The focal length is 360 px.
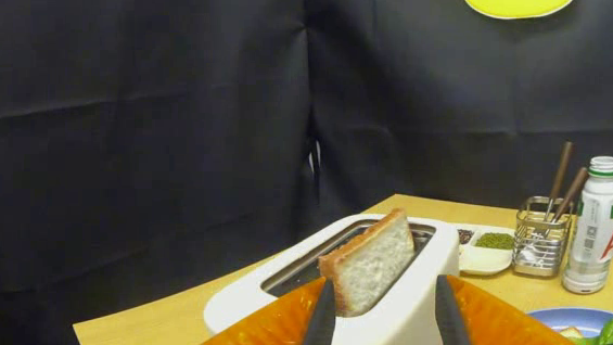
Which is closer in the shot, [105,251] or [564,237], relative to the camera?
[564,237]

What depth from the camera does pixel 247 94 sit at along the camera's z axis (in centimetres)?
91.1

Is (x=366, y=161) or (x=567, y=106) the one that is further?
(x=366, y=161)

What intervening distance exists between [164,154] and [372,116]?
1.757 feet

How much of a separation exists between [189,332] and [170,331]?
0.031 metres

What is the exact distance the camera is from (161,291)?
832mm

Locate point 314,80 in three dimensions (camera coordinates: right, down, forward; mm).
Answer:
(16, -306, 1013)

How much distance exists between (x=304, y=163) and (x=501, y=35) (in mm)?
687

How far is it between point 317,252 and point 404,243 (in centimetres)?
7.2

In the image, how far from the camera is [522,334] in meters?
0.085

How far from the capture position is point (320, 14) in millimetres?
927

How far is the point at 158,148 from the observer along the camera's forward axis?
2.594 ft

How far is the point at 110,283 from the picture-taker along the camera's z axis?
0.741 m

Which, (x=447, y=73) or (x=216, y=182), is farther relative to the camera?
(x=216, y=182)

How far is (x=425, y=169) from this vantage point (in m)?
0.835

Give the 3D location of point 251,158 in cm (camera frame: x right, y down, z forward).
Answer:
(-15.1, -4.0, 95.5)

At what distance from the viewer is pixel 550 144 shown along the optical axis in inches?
23.93
